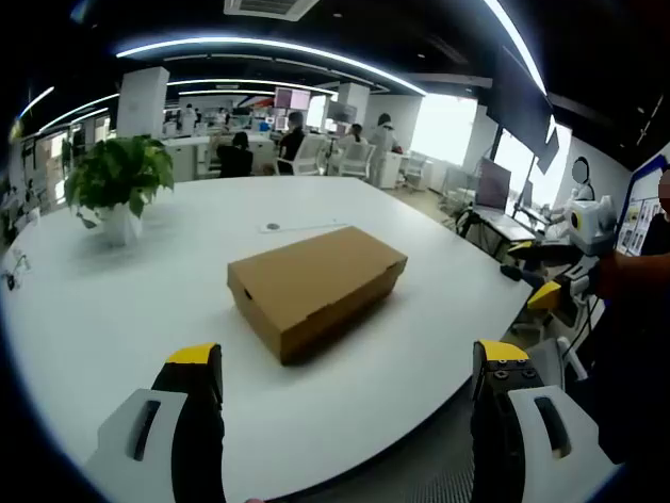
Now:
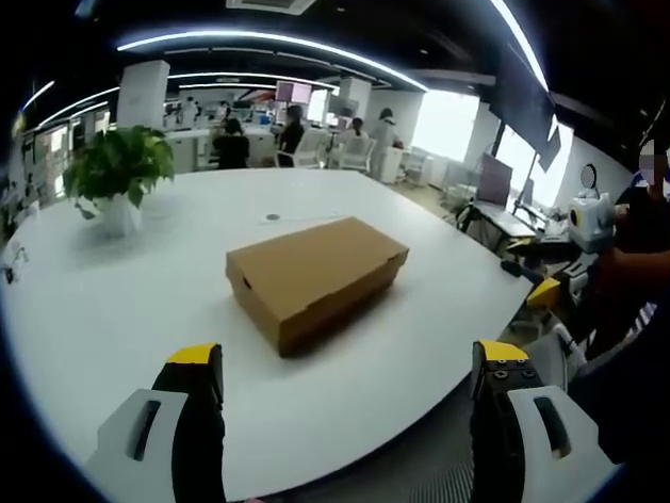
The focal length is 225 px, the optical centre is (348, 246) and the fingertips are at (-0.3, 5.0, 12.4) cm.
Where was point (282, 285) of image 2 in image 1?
[283, 295]
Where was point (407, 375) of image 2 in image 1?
[407, 381]
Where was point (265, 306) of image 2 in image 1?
[267, 317]
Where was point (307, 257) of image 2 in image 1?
[307, 267]
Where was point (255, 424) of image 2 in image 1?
[256, 429]
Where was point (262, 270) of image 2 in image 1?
[263, 280]
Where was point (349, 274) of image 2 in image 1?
[349, 284]
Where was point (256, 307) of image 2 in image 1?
[257, 317]
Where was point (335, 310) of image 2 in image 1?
[335, 319]
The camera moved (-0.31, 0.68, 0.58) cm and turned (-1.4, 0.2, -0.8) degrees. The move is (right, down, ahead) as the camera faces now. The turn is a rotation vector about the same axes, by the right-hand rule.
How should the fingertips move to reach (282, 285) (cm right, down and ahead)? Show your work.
Same point in image 1: (283, 295)
Lens distortion: small
With the camera's turn undone = (283, 295) rotated by (1.4, -0.2, 0.8) degrees = (282, 288)
Parallax in y = 288 − 285 = 3 px, too small to triangulate
Depth by eye ≈ 28.3 cm
Right of the camera ≈ -8.6 cm
Down from the camera ≈ 5.0 cm
From the fingertips = (right, down, depth) − fingertips = (-8.6, 5.0, 28.3) − (-0.3, 5.0, 12.4) = (-8.3, 0.0, 15.9) cm
Would closing now pinch that exact spot? no
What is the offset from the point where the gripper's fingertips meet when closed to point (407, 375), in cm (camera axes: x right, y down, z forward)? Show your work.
Same point in image 1: (407, 381)
Lens distortion: too large to triangulate
Depth by eye ≈ 29.4 cm
Right of the camera ≈ 9.0 cm
Down from the camera ≈ 19.6 cm
From the fingertips = (right, down, depth) − fingertips = (9.0, 19.6, 29.4) − (-0.3, 5.0, 12.4) = (9.3, 14.6, 17.0) cm
Would closing now pinch that exact spot? no
